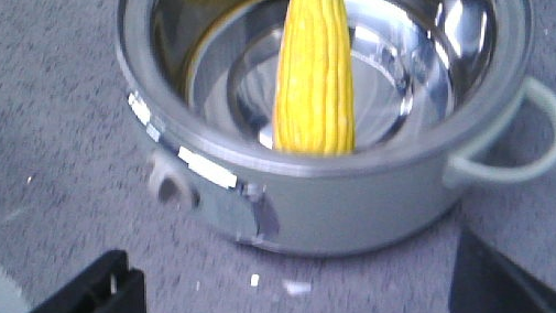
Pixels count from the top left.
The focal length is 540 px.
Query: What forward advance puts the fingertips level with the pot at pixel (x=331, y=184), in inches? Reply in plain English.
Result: The forward distance from the fingertips along the gripper's pointing direction to the pot at pixel (x=331, y=184) is 6 in.
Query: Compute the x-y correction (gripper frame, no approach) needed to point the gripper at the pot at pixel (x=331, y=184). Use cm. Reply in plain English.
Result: The in-plane displacement from the gripper axis to the pot at pixel (x=331, y=184) amounts to 2 cm to the right and 4 cm down.
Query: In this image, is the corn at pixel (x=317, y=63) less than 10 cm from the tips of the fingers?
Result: No.
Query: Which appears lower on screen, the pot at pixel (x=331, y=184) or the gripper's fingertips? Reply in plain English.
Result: The gripper's fingertips are lower in the picture.
